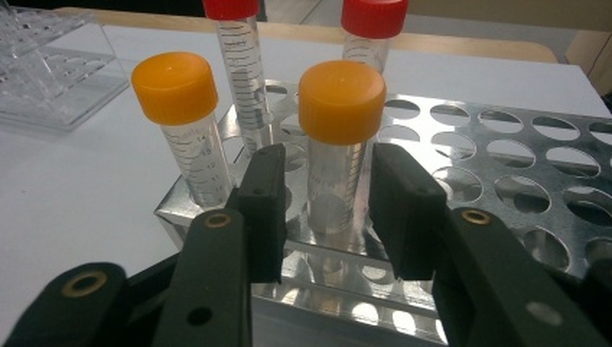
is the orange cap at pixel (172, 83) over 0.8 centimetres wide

Yes.

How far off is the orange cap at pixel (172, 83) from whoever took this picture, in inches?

3.1

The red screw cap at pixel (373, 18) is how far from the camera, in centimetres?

9.8

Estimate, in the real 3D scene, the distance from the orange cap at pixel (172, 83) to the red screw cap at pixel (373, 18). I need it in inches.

2.5

